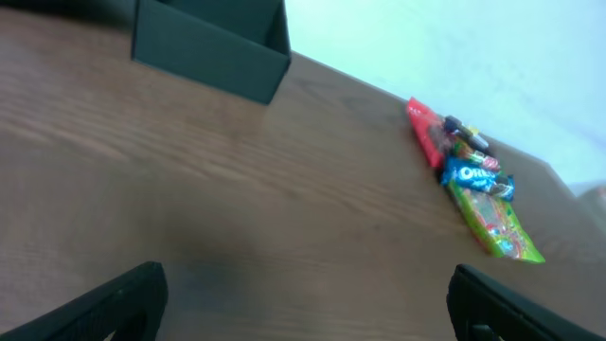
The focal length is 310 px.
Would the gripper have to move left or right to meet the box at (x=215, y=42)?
left
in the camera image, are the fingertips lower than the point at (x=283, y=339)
No
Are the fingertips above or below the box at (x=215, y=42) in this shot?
Below
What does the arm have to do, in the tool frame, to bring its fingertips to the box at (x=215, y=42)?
Left 0.107 metres, then up 0.049 metres, then forward 0.324 metres
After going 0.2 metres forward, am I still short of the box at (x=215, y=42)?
Yes
